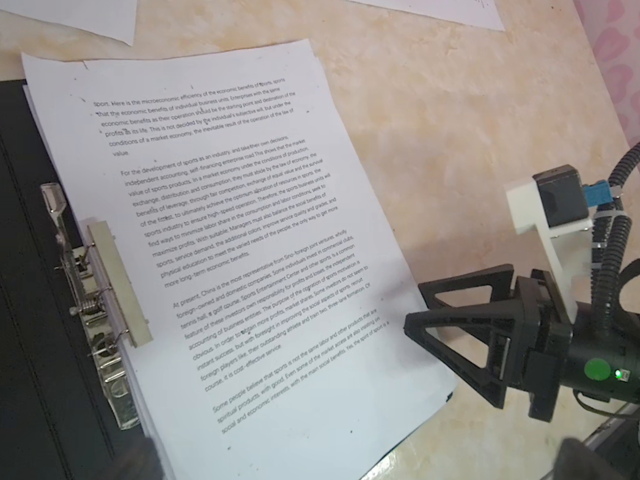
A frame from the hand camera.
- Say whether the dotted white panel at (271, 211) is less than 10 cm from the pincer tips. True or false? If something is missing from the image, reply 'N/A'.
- N/A
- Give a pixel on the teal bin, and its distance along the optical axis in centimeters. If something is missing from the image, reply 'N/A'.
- N/A
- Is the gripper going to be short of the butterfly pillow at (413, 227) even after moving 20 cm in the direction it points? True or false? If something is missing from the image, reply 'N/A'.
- N/A
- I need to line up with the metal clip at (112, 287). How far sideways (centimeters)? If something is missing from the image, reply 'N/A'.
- Roughly 13.3 cm left.
